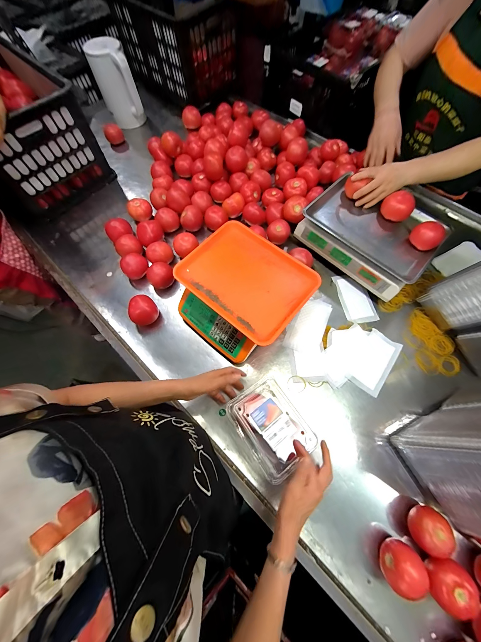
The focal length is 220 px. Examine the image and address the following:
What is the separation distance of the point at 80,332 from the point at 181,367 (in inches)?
48.52

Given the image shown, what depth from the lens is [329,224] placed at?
623 mm

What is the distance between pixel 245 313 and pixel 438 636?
2.277 feet

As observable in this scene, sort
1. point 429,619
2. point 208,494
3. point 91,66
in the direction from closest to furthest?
point 208,494 → point 429,619 → point 91,66

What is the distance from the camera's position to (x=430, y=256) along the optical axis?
0.56 m

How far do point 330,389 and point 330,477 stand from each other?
7.83 inches

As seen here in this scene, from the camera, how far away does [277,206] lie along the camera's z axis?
2.306ft

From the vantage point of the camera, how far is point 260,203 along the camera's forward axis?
2.640 ft

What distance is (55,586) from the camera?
0.466 feet

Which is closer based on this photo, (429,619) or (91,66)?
(429,619)

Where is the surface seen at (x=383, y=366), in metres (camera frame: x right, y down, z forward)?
(0.372, 0.118, 0.564)

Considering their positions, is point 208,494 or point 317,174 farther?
point 317,174

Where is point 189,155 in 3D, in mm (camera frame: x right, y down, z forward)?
(-191, -622, 830)

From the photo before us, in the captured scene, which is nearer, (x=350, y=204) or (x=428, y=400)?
(x=428, y=400)

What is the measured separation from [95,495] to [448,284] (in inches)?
29.62

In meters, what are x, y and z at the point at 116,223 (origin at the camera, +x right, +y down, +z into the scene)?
(-0.384, -0.303, 0.687)

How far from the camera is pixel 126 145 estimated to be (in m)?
0.97

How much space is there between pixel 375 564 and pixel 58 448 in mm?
608

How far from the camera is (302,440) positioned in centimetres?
43.6

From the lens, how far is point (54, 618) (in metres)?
0.13

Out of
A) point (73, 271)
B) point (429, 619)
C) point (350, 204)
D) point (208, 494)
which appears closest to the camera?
point (208, 494)

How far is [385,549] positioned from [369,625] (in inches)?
4.68

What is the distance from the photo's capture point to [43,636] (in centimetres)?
12.5
